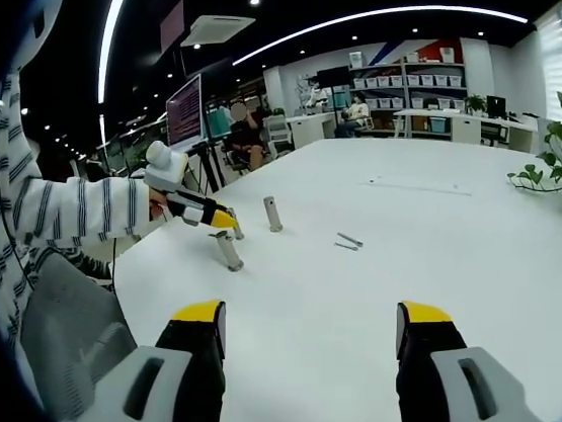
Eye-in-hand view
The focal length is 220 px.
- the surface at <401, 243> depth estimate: 0.289 m
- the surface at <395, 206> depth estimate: 0.381 m
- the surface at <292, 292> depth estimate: 0.264 m
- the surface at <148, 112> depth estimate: 4.634 m
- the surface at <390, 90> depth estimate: 4.032 m
